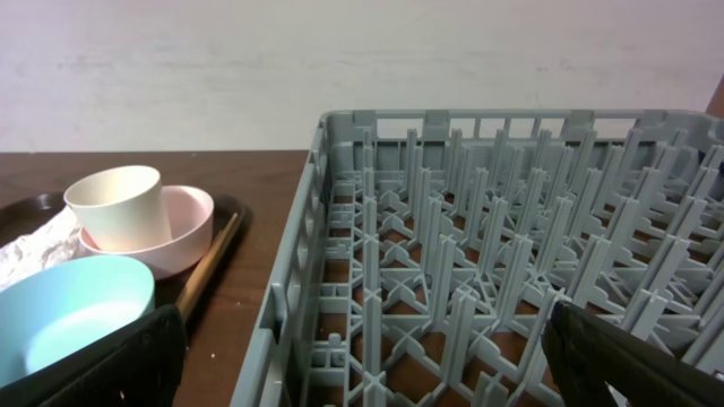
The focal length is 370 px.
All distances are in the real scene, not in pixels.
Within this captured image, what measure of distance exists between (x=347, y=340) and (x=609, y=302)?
218mm

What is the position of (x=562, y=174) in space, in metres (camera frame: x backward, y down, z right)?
(-0.454, -0.034, 0.254)

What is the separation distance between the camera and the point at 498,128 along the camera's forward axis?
1.634 feet

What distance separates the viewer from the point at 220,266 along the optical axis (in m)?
0.366

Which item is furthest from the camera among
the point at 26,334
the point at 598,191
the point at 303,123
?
the point at 303,123

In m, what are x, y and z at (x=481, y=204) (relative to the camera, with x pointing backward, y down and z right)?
(-0.387, 0.002, 0.129)

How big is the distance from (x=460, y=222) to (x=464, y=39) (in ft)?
0.914

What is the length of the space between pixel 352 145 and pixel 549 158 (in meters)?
0.256

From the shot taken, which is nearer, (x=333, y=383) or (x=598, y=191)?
(x=333, y=383)

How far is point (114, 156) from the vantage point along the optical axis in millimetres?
602

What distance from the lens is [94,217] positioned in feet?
0.980

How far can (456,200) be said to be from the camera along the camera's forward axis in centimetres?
45.4

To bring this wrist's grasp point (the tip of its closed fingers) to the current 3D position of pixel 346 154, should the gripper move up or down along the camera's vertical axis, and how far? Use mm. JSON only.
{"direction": "up", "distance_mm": 99}

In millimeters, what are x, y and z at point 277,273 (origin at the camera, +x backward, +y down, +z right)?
(-201, 39, -44)

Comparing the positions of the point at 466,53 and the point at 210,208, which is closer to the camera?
the point at 210,208

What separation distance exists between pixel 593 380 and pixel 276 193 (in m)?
0.447

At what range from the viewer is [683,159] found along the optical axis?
0.478 m

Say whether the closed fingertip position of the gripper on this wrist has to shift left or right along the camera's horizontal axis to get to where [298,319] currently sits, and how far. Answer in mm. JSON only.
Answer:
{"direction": "left", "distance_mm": 37}

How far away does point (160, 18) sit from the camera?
0.522 metres

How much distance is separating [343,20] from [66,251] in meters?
0.433

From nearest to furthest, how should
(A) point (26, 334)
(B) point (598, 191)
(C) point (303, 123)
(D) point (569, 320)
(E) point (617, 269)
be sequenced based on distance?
(D) point (569, 320)
(A) point (26, 334)
(E) point (617, 269)
(B) point (598, 191)
(C) point (303, 123)

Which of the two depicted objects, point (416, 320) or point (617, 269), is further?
point (617, 269)

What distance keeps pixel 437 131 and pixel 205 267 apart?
0.323 meters

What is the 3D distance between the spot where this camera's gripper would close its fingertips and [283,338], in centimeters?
10.6

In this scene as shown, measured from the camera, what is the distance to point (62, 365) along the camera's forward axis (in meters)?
0.063

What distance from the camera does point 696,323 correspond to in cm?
28.3

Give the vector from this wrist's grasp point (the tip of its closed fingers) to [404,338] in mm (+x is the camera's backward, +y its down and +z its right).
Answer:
(-178, 67, 34)
